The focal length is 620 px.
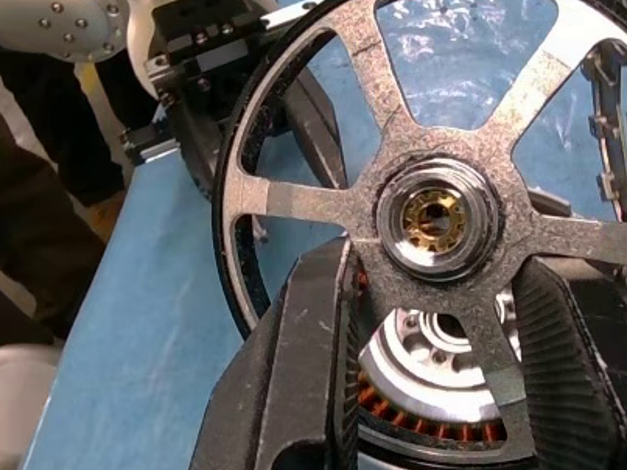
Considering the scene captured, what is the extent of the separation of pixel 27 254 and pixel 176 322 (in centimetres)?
92.2

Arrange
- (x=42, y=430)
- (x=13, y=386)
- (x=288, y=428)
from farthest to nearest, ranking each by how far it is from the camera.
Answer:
(x=13, y=386) > (x=42, y=430) > (x=288, y=428)

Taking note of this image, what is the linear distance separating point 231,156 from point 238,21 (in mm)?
140

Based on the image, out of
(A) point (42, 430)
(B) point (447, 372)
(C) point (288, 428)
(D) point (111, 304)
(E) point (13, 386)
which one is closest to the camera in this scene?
(C) point (288, 428)

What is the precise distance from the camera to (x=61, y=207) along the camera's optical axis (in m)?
1.075

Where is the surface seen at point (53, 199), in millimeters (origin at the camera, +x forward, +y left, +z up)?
(1056, 430, 59)

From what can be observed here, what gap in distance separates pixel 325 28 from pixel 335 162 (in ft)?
0.332

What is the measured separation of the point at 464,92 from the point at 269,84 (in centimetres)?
20.2

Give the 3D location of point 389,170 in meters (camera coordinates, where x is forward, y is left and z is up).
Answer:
(0.095, -0.012, 0.010)

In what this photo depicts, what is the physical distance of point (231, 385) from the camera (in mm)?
69

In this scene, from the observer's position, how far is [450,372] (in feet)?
0.513

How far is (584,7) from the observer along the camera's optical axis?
90 mm

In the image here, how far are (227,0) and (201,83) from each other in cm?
3.2

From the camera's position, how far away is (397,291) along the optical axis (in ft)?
0.307

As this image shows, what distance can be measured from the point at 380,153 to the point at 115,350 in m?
0.174

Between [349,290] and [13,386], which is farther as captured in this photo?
[13,386]

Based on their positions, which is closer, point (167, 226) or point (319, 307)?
point (319, 307)

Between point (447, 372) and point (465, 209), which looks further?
point (447, 372)

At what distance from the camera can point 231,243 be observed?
0.105 meters

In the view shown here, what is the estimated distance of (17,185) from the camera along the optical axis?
0.987 m

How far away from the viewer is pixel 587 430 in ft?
0.211

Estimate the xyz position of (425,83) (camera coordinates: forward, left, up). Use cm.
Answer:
(29.6, -5.6, 7.5)

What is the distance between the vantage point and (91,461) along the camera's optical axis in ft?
0.689
